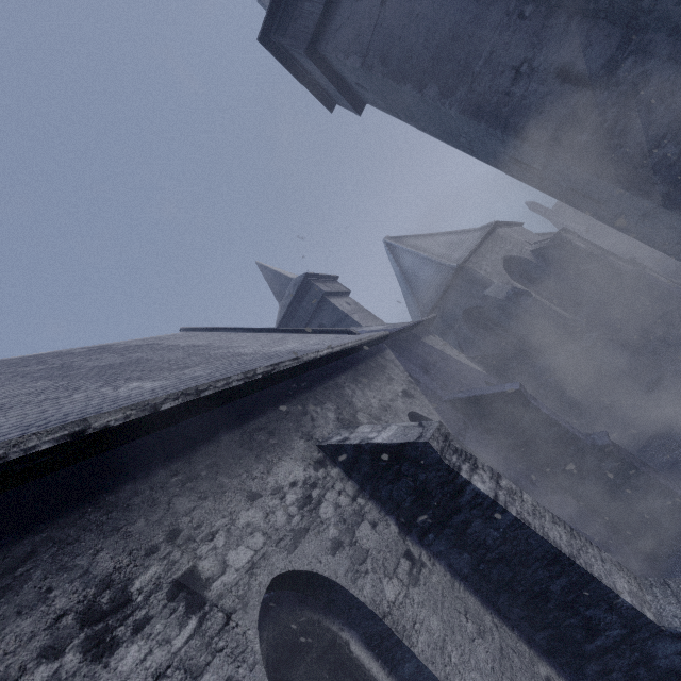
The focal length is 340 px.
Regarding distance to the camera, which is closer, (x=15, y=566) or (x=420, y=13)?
(x=15, y=566)

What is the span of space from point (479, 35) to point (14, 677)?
11.8 meters

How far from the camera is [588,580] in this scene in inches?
132

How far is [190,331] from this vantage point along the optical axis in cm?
1246

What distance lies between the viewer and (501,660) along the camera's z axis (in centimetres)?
337

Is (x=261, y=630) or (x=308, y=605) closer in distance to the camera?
(x=261, y=630)

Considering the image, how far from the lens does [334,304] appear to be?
20.5 m

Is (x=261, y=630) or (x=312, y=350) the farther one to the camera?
(x=312, y=350)

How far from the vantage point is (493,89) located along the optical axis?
7871mm

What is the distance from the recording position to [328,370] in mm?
6500

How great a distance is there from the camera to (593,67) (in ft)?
22.9

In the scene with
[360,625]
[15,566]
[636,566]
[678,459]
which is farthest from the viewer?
[678,459]

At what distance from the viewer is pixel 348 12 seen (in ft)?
30.3

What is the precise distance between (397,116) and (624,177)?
762 cm

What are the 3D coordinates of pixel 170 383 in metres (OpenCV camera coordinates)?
(-2.40, 0.61, 4.81)

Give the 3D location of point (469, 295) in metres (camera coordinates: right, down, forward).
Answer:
(5.40, -1.89, 14.23)

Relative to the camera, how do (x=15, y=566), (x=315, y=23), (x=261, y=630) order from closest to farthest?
(x=15, y=566)
(x=261, y=630)
(x=315, y=23)

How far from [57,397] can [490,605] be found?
19.1 feet

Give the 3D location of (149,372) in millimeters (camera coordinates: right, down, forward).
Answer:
(-3173, 539, 5656)

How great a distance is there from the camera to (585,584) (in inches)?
133

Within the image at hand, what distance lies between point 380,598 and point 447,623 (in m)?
0.78

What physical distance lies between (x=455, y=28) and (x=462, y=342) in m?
10.3

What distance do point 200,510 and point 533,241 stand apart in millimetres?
19429
